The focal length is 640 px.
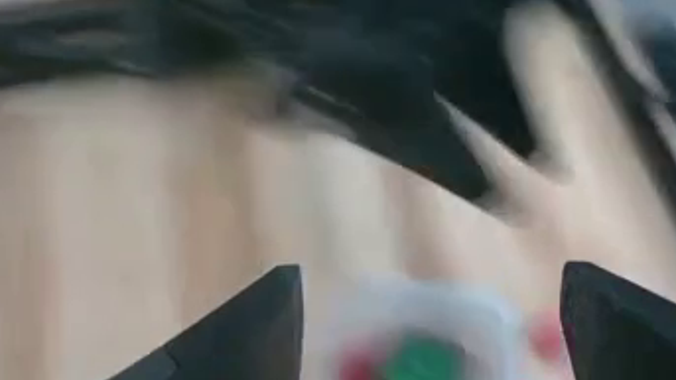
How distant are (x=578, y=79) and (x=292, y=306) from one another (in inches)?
21.26

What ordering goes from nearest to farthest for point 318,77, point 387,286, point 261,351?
point 261,351, point 318,77, point 387,286

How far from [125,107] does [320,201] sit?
19.6 cm

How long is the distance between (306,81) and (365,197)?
0.278m

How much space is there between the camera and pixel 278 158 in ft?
1.768

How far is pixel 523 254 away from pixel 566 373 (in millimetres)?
93

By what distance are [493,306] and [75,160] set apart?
358mm

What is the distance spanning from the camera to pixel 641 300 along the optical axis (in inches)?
3.43

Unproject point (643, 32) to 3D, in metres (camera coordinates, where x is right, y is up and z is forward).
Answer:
(0.285, 0.147, 0.577)

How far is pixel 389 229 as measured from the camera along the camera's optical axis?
50.6 cm

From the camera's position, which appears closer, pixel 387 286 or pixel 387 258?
pixel 387 286

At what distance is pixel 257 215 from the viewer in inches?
20.25

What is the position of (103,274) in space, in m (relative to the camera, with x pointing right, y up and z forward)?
(-0.176, -0.064, 0.494)

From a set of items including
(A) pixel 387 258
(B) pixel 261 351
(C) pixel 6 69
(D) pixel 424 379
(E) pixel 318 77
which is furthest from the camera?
(C) pixel 6 69

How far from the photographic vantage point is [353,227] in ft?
1.665

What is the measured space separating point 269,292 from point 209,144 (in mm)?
466

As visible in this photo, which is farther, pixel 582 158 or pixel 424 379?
pixel 582 158

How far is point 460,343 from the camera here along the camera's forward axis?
0.407 m

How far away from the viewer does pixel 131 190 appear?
52.8cm

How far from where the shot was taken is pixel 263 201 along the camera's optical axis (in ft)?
1.706

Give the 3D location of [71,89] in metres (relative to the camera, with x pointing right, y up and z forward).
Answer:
(-0.235, 0.089, 0.577)

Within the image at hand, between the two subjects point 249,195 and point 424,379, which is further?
point 249,195

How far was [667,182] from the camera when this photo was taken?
1.700 ft
